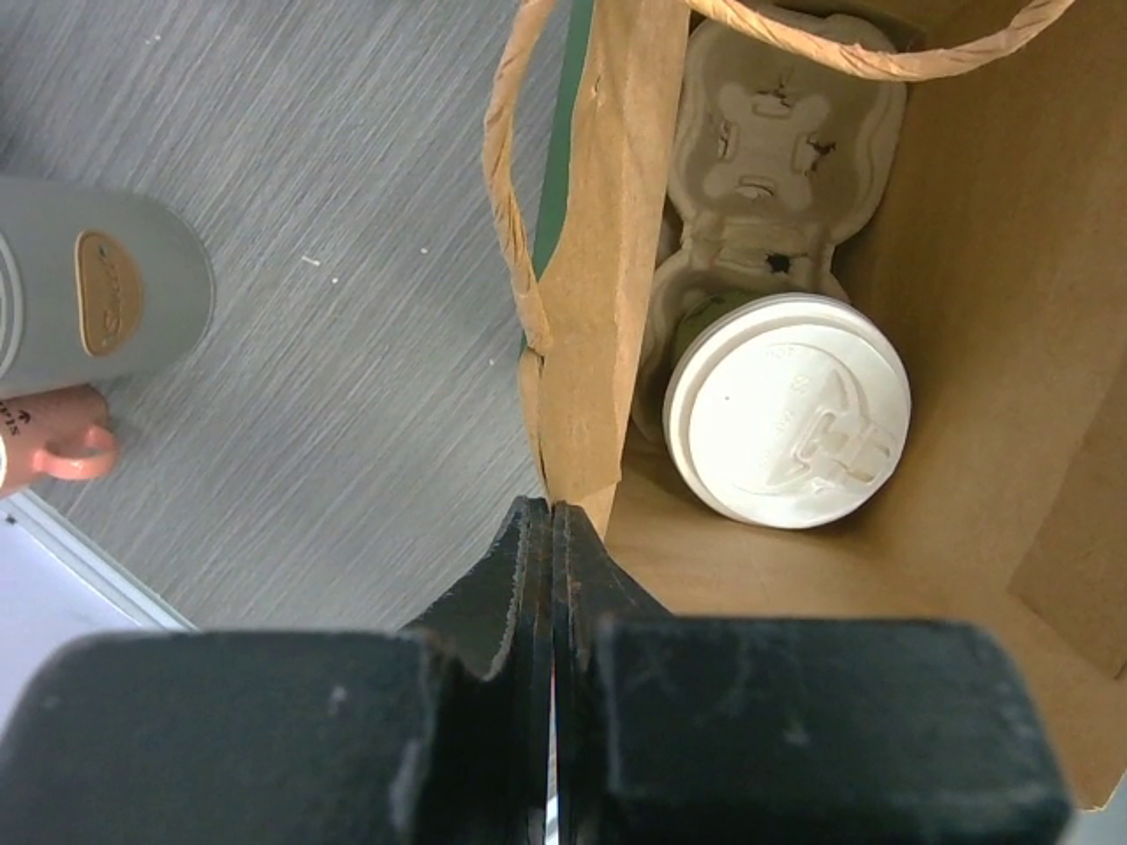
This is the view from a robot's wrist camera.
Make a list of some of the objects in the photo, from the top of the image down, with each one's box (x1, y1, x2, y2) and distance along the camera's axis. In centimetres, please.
- cardboard cup carrier: [482, 0, 1127, 806], 22.5 cm
- cardboard cup carrier: [632, 21, 910, 528], 25.2 cm
- gray cylindrical container: [0, 178, 215, 398], 31.3 cm
- white lidded coffee cup: [664, 294, 910, 530], 25.2 cm
- pink mug: [0, 386, 120, 496], 38.1 cm

